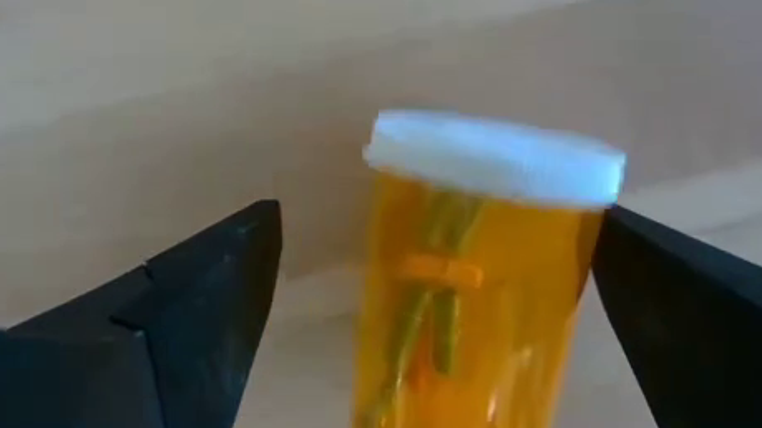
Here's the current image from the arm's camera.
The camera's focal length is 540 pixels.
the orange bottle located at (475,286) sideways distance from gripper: Right: 0.8 cm
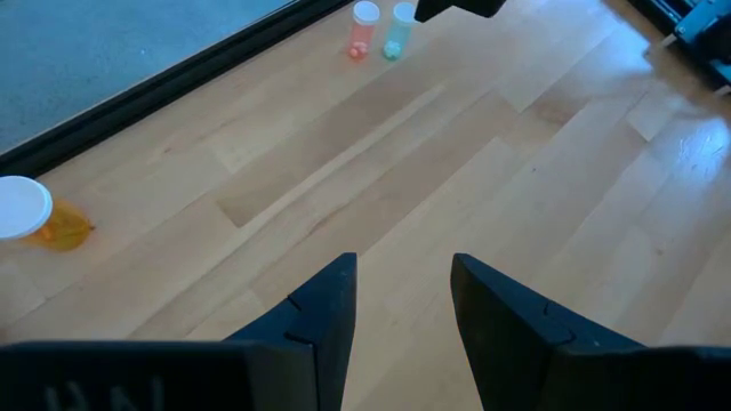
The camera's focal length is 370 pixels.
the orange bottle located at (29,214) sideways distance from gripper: Left: 25.5 cm
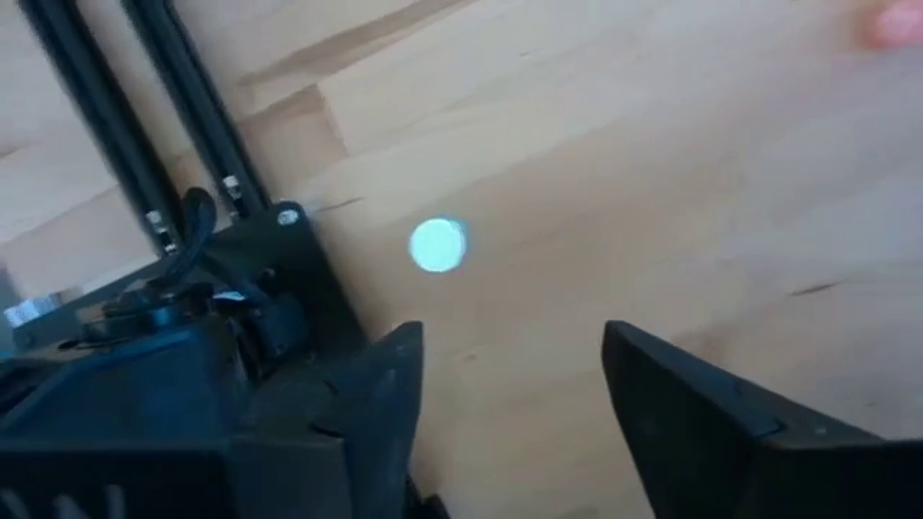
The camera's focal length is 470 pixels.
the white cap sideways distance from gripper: Left: 2.5 cm
